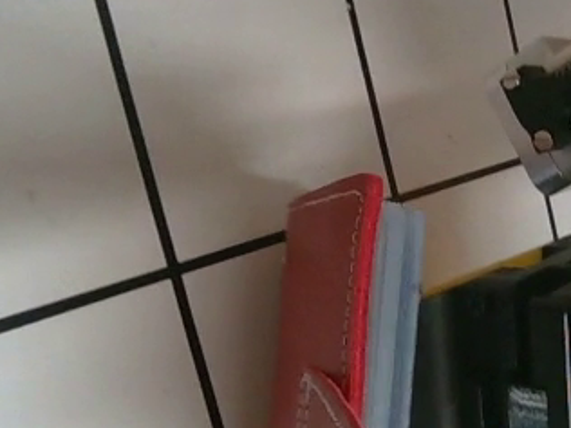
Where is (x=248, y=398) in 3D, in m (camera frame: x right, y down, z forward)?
(-0.012, 0.062, 0.240)

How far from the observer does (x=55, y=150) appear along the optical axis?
21.3cm

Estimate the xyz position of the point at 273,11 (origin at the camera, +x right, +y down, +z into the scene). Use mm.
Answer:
(-4, -72, 260)

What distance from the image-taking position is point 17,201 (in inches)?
8.11

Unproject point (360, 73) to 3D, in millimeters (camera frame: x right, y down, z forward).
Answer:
(30, -55, 281)

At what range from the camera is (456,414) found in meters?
0.190

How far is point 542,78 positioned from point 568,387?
81 mm

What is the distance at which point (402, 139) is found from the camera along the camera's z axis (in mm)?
290

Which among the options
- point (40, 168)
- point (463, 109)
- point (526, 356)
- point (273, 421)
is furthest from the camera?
point (463, 109)

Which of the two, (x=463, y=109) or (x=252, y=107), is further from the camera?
(x=463, y=109)

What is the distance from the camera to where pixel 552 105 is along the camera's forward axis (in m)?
0.185

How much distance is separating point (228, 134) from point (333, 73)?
54 mm

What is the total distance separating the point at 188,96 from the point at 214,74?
0.013m

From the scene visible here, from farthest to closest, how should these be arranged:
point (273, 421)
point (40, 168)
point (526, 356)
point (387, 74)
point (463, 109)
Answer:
1. point (463, 109)
2. point (387, 74)
3. point (273, 421)
4. point (40, 168)
5. point (526, 356)

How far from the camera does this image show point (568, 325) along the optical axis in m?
0.163

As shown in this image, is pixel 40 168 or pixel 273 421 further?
pixel 273 421

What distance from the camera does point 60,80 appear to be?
216mm

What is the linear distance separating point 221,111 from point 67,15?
0.180 feet

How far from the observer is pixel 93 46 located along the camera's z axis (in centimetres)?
22.2

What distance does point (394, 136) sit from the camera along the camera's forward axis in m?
0.288

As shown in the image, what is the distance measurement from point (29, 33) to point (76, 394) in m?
0.103

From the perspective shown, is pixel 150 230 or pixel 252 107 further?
pixel 252 107
